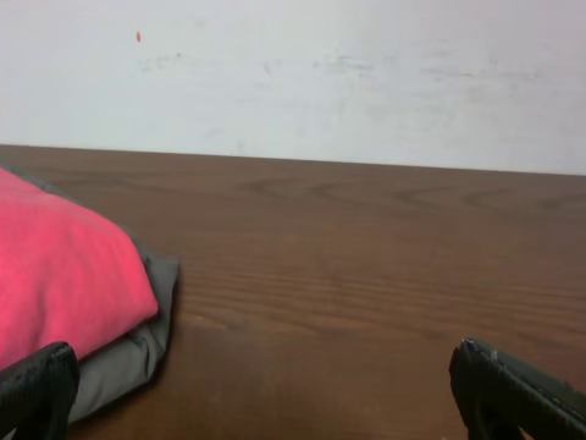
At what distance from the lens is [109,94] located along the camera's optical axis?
0.558 m

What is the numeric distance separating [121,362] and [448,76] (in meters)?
0.528

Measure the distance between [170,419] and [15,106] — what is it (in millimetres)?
552

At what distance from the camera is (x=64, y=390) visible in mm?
86

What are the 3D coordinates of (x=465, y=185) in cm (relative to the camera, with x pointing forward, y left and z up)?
(58.2, -24.5, 5.0)

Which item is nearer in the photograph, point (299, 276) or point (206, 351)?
point (206, 351)

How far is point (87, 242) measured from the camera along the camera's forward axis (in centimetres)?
21.9

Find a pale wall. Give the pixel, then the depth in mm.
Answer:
(361,73), 547 mm

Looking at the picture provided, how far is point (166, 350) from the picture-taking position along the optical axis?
0.293 m

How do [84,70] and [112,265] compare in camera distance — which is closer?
[112,265]

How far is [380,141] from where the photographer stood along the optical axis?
1.965ft

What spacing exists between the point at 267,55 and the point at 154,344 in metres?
0.414

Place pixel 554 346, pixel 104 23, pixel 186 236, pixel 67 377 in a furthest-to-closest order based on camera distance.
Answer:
pixel 104 23
pixel 186 236
pixel 554 346
pixel 67 377

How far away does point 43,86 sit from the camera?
1.806 feet

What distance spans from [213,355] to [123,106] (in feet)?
1.400

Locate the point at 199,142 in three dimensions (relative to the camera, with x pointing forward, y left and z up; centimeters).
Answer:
(59.7, 14.3, 11.8)

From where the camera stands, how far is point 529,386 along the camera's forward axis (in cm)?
7.4

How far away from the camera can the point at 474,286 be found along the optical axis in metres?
0.388
